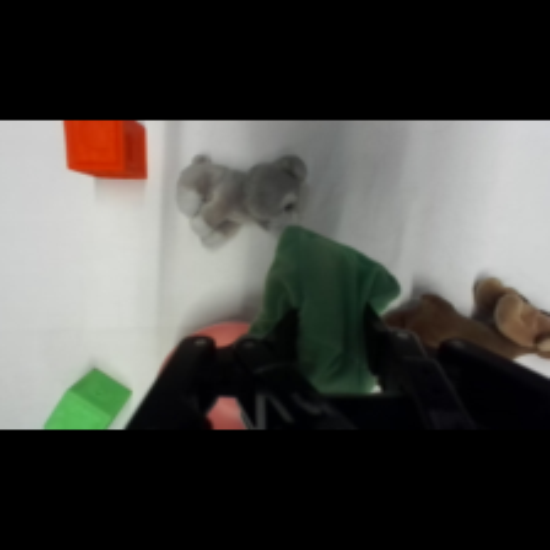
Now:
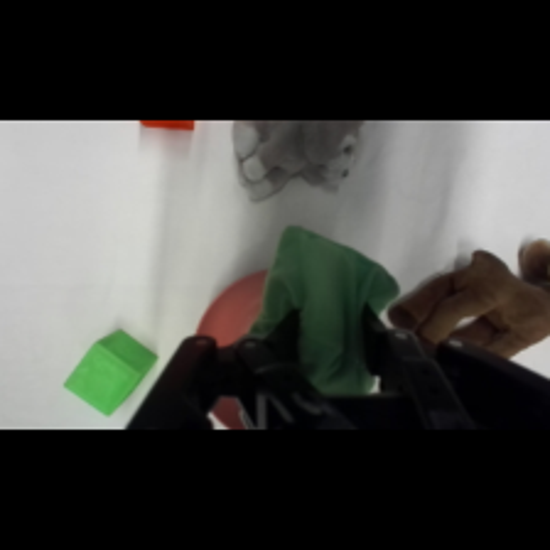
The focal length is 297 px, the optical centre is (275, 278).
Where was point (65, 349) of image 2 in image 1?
[47, 387]
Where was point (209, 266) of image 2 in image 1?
[172, 309]
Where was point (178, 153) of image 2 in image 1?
[132, 203]
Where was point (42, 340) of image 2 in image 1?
[26, 379]
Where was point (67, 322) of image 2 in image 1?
[46, 364]
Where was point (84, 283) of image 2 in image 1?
[57, 328]
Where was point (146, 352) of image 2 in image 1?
[120, 389]
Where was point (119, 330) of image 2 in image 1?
[93, 369]
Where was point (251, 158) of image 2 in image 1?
[196, 218]
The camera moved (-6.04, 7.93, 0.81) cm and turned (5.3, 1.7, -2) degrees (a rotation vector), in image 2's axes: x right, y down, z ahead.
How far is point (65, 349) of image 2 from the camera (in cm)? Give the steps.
Same point in image 1: (47, 387)
Lens distortion: small
Corrected for the turn = (47, 387) rotated by (-5.3, -1.7, 2) degrees = (19, 414)
Parallax in y = 414 - 349 = 65 px
Pixels from centre = 414 - 278 = 136 px
Depth = (focal length * move down - pixels from centre * move ahead) / parallax = (297 * 7.93 - 136 * 0.81) / 65 = (2355.21 - 110.16) / 65 = 2245.05 / 65 = 34.5 cm
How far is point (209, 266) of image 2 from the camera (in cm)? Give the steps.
Same point in image 1: (172, 309)
Lens distortion: small
Corrected for the turn = (172, 309) rotated by (-5.3, -1.7, 2) degrees = (159, 334)
Parallax in y = 334 - 266 = 68 px
Pixels from centre = 334 - 278 = 56 px
Depth = (focal length * move down - pixels from centre * move ahead) / parallax = (297 * 7.93 - 56 * 0.81) / 68 = (2355.21 - 45.36) / 68 = 2309.85 / 68 = 34.0 cm
